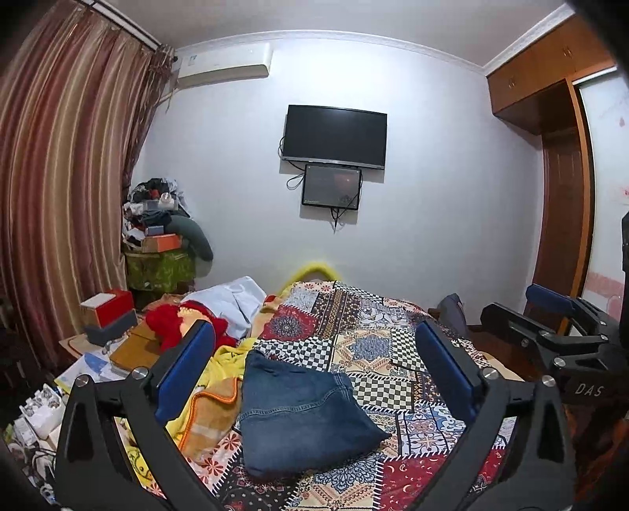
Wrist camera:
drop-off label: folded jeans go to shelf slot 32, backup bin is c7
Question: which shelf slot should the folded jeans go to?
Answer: slot 32

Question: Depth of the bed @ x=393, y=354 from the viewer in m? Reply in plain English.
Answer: I'd estimate 0.61 m.

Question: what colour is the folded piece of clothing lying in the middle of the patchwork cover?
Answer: it's dark blue.

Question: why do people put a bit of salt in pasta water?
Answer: to season the pasta

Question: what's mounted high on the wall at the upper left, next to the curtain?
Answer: it's a white air conditioner unit.

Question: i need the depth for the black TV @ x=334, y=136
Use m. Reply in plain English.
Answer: Its depth is about 1.58 m.

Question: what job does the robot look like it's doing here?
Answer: probably folding or tidying clothes

